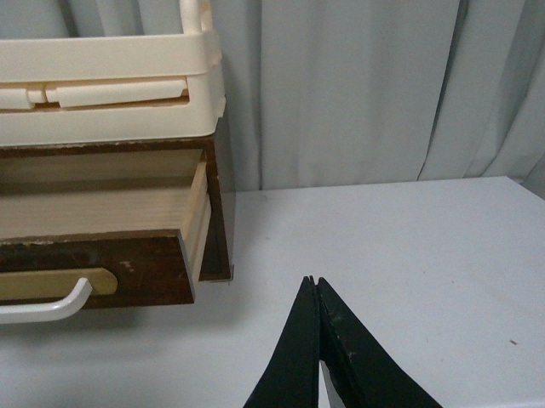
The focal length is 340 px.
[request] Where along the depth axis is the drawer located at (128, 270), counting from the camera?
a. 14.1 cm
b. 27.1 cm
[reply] b
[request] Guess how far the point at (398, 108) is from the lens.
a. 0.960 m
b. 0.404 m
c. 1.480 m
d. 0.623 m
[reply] d
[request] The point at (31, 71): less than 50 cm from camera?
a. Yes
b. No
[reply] a
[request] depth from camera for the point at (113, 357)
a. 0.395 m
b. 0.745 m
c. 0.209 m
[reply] a
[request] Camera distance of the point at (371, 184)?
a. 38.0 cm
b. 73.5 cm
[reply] b
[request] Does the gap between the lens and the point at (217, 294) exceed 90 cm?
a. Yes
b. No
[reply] b
